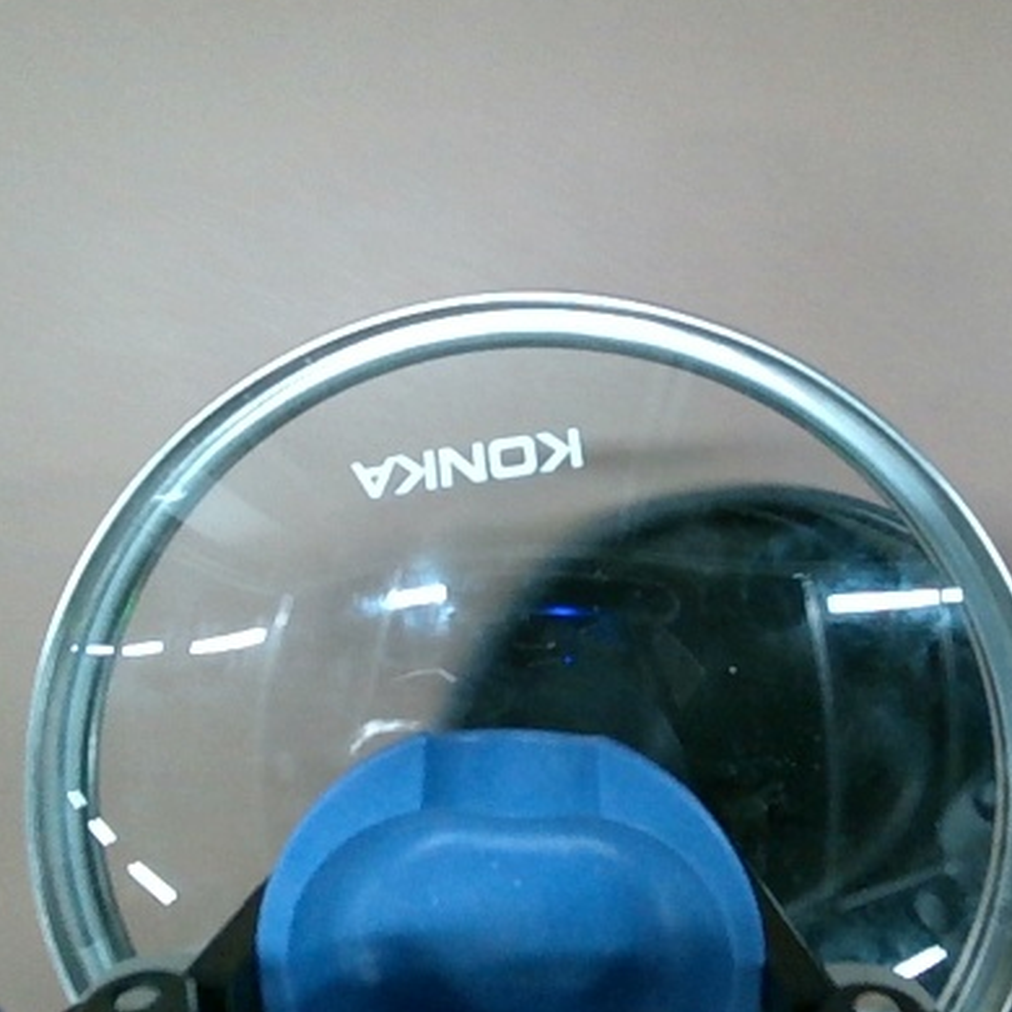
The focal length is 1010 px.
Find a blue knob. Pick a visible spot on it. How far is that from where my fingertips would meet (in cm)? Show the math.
Where the fingertips would meet: pixel (521, 892), depth ≈ 16.4 cm
Blue knob: pixel (509, 922), depth ≈ 12.2 cm
Ahead = object depth - fingertip depth = 12.2 - 16.4 = -4.2 cm
Right of the fingertips ≈ 0.1 cm
Down from the fingertips ≈ -1.2 cm
Total distance = √(ahead² + right² + down²) = √((-4.2)² + 0.1² + (-1.2)²) = 4.4 cm
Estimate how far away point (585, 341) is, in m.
0.168
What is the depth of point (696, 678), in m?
0.193
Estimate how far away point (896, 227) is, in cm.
33.5
